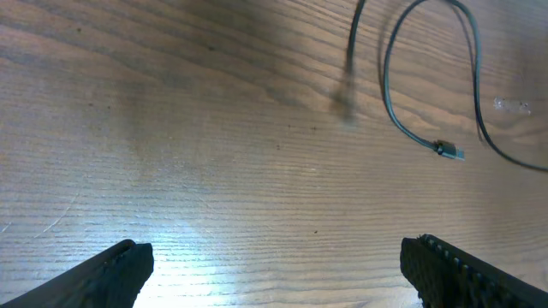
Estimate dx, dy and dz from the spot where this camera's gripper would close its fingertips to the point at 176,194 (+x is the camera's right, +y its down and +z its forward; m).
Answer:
(-0.071, -0.005, 0.106)

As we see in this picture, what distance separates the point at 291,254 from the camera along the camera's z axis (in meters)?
0.24

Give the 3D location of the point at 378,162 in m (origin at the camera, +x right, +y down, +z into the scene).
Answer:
(0.102, 0.007, 0.275)

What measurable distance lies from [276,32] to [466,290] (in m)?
0.22

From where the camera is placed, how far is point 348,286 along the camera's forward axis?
26.4 centimetres

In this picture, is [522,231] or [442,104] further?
[522,231]

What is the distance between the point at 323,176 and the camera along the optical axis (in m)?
0.25

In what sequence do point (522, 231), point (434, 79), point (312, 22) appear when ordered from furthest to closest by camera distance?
point (522, 231)
point (434, 79)
point (312, 22)

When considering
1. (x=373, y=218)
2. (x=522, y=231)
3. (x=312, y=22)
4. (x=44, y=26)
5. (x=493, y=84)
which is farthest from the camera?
(x=522, y=231)

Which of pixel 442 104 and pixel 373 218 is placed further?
pixel 442 104

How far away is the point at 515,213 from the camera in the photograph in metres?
0.37

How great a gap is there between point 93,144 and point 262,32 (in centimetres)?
14.9

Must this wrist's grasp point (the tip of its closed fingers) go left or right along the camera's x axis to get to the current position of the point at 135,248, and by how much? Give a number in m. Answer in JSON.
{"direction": "left", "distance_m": 0.045}

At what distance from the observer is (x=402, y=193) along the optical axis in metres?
0.29

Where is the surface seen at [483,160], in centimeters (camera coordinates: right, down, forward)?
(25.6, 0.7, 34.1)

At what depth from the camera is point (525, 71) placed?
0.37 metres

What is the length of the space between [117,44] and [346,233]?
24.0 centimetres

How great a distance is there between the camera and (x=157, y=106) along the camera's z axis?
0.641ft

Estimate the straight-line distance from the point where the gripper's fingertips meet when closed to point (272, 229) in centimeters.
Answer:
14.0

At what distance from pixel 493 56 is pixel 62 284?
0.45m

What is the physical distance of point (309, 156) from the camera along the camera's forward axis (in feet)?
0.80

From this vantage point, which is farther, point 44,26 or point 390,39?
point 390,39

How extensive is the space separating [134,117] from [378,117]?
21.6cm

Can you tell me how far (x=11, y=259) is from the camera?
0.543 ft

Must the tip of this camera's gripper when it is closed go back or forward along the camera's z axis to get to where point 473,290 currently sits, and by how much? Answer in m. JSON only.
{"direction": "back", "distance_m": 0.029}

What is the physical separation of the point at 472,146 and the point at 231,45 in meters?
0.30

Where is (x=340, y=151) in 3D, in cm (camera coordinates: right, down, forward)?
(5.9, -0.3, 25.7)
